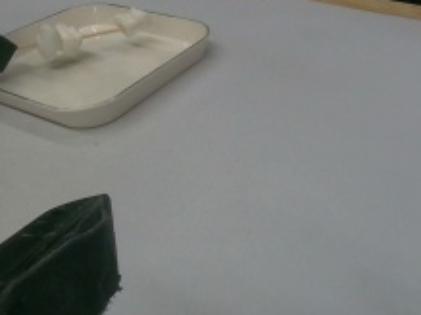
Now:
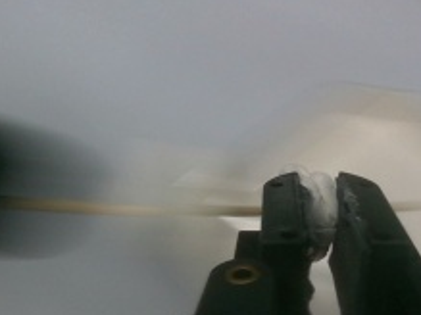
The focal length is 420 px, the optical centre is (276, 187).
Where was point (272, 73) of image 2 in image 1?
[26, 21]
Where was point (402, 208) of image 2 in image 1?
[97, 51]
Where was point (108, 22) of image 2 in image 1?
out of view
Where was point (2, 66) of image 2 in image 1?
out of view
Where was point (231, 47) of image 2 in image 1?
[0, 16]
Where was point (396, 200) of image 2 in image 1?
[95, 50]
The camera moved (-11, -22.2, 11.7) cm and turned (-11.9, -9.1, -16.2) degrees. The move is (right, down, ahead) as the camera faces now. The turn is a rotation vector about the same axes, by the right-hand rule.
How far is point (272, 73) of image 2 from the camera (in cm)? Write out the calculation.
Same point in image 1: (26, 21)
Lens distortion: small
Corrected for the turn = (26, 21) rotated by (11.9, 9.1, 16.2) degrees = (153, -133)
Parallax in y = -133 - 73 = -206 px
Pixels from centre = -133 - 187 = -320 px
Depth = (focal length * move down - pixels from centre * move ahead) / parallax = (420 * (-22.2) - (-320) * 11.7) / (-206) = (-9324 - (-3744)) / (-206) = -5580 / (-206) = 27.1 cm
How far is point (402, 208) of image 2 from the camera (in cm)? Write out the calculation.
Same point in image 1: (97, 51)
Lens distortion: small
Corrected for the turn = (97, 51) rotated by (11.9, 9.1, 16.2) degrees = (216, -83)
Parallax in y = -83 - 208 = -291 px
Pixels from centre = -83 - 187 = -270 px
Depth = (focal length * move down - pixels from centre * move ahead) / parallax = (420 * (-22.2) - (-270) * 11.7) / (-291) = (-9324 - (-3159)) / (-291) = -6165 / (-291) = 21.2 cm
